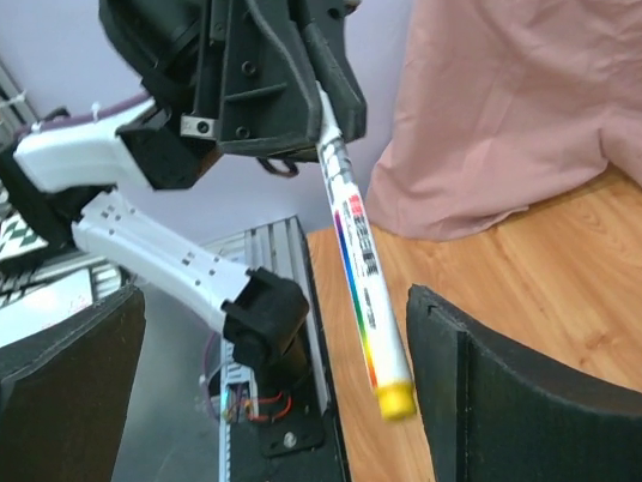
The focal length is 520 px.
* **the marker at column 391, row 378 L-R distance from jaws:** right: 2.8 cm
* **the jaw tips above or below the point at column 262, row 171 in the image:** below
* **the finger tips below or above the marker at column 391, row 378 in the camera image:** above
